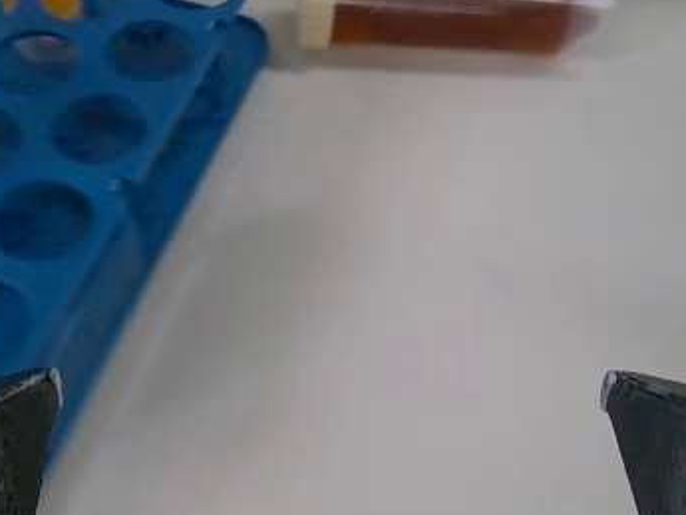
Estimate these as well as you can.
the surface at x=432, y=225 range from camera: 27 centimetres
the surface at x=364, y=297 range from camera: 25 centimetres
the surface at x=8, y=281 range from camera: 19 centimetres
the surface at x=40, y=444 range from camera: 9 centimetres
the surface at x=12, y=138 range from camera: 22 centimetres
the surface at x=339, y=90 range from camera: 30 centimetres
